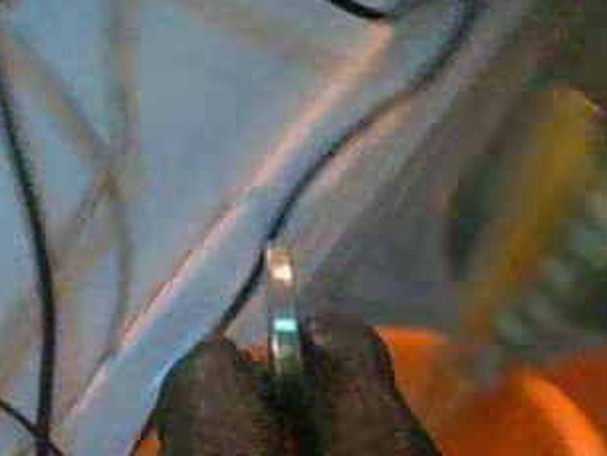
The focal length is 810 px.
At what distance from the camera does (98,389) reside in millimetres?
419

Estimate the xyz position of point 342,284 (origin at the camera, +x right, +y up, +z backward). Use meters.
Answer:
(0.018, -0.028, -0.388)

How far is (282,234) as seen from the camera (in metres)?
0.46

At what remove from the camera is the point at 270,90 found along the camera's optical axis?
0.46 m

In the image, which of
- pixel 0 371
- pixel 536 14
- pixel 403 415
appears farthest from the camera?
pixel 536 14

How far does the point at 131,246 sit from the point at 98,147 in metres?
0.06

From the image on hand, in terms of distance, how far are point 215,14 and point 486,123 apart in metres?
0.15

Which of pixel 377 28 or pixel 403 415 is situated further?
pixel 377 28

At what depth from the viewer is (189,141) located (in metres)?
0.44

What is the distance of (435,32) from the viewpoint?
0.49 m

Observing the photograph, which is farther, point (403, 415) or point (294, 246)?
point (294, 246)

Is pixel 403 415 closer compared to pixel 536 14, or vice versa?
pixel 403 415

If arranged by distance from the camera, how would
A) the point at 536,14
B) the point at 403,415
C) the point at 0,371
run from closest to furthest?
1. the point at 403,415
2. the point at 0,371
3. the point at 536,14

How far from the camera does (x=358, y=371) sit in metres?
0.08

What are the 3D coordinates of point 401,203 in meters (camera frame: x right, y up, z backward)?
(0.047, 0.011, -0.407)

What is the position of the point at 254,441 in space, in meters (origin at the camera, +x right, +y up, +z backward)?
(-0.004, -0.020, -0.072)

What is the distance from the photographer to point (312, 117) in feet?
1.56

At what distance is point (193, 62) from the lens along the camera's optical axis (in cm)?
43.9

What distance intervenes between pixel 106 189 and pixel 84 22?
83mm

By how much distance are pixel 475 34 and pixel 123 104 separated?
20.4 centimetres

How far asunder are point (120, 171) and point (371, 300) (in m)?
0.15

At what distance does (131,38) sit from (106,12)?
18 millimetres

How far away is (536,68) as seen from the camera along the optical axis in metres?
0.42
